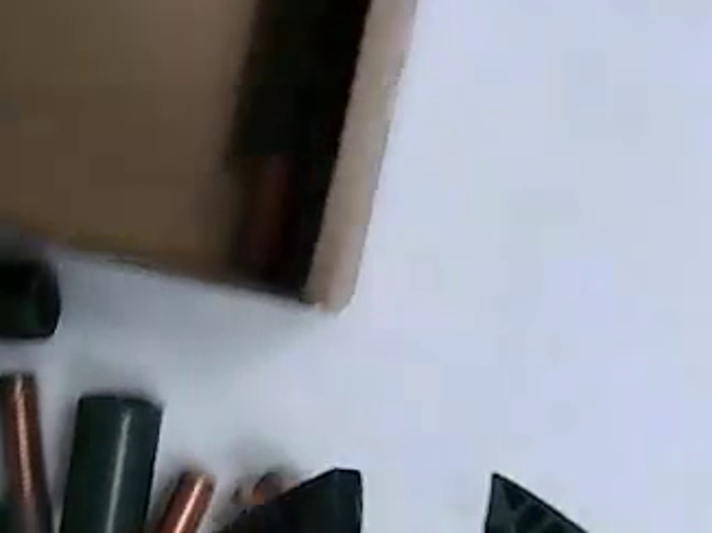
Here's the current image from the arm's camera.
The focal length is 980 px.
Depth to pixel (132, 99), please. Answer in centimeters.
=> 21.2 centimeters.
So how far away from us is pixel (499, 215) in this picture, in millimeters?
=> 210 millimeters.
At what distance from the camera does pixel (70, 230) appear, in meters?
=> 0.214 meters.
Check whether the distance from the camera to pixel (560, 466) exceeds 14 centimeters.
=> Yes.
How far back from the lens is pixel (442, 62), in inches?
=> 8.3 inches.
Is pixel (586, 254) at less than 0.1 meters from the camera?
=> No.
